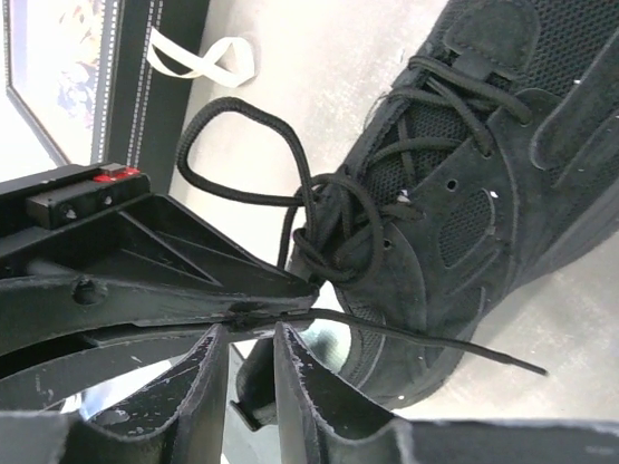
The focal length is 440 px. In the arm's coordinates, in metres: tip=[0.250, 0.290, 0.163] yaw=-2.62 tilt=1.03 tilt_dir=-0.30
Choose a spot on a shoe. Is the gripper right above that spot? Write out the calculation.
Shoe: at (485, 201)
Going straight down, the gripper lands at: (264, 326)
Gap right in the picture ~ 0.045 m
Gap up in the picture ~ 0.044 m
Picture right, in the arm's axes = (cos(yaw), sin(yaw)) = (cos(-2.62), sin(-2.62)) = (-0.867, -0.498)
Picture up, in the arm's axes = (-sin(yaw), cos(yaw)) = (0.498, -0.867)
Move = gap right * picture right + gap up * picture up = 0.045 * (-0.867, -0.498) + 0.044 * (0.498, -0.867) = (-0.017, -0.061) m
Target = tip + move = (0.250, 0.290) + (-0.017, -0.061) = (0.233, 0.229) m
Distance to move = sqrt((-0.017)**2 + (-0.061)**2) = 0.063 m
Lined up (within 0.02 m)? 0.063 >= 0.02, so no
